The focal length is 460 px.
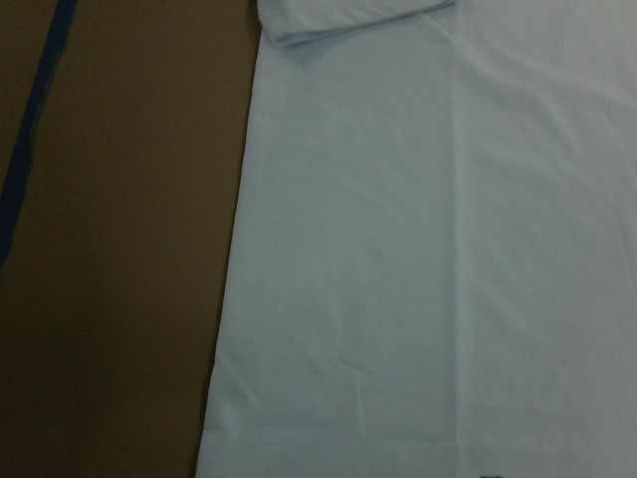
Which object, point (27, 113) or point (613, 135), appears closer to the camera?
point (27, 113)

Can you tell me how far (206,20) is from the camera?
0.932 feet

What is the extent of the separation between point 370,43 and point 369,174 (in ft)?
0.320

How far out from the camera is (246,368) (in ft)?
0.785

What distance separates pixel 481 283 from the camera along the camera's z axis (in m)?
0.296

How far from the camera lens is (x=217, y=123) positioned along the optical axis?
0.268 m

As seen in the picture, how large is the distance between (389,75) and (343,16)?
0.051m

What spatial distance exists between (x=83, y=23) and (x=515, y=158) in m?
0.289

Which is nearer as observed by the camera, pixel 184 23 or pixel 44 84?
pixel 44 84

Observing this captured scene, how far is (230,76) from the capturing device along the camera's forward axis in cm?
27.9

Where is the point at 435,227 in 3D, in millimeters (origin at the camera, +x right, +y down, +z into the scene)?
(74, -9, 295)

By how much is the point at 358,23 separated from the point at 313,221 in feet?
0.490

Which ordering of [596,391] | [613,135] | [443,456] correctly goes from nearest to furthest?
[443,456] → [596,391] → [613,135]

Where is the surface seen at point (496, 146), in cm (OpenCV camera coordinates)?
(12.6, -6.7, 32.8)

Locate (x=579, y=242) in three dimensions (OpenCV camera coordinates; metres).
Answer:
(0.187, 0.001, 0.331)

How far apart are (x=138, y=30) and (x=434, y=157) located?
19.7 cm

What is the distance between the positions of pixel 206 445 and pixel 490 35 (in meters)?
0.345

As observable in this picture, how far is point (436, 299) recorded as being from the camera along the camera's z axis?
0.285 metres

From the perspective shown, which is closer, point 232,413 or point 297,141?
point 232,413

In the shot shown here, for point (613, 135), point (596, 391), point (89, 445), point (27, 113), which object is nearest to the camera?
point (89, 445)

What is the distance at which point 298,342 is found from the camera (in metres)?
0.251

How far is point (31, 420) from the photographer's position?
205mm

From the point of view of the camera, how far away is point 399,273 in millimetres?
281
